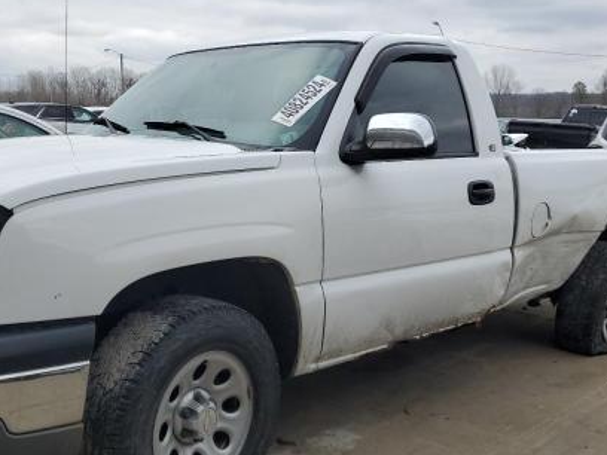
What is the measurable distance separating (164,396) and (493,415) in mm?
2281

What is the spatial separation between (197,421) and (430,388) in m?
2.21

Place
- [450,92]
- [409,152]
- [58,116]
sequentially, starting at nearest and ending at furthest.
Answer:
1. [409,152]
2. [450,92]
3. [58,116]

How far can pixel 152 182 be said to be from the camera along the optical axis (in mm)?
2811

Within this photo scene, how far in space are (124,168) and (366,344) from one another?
1530 mm

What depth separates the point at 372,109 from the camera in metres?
3.84

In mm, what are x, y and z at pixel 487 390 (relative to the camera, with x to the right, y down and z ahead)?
(1086, 968, 4884)

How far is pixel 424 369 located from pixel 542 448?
122 centimetres

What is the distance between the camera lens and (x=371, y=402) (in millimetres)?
4596

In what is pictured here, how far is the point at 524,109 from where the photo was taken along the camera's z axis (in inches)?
1087

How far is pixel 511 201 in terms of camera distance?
14.4 feet

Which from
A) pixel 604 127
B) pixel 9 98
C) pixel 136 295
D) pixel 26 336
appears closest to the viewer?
pixel 26 336

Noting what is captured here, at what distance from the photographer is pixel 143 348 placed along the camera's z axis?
8.97 feet

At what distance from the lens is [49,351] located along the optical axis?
2486 millimetres

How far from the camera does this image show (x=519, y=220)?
14.7 feet

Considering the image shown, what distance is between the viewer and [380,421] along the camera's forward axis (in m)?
4.32

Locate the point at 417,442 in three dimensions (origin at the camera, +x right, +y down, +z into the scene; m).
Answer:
(0.56, 1.07, 4.06)

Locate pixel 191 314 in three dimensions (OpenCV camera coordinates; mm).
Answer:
(-409, 317, 2913)

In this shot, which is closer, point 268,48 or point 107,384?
point 107,384

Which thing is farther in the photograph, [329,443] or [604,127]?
[604,127]

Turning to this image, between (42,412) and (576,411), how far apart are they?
3.16 meters

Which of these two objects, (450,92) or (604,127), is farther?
(604,127)

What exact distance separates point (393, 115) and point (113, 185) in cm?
128
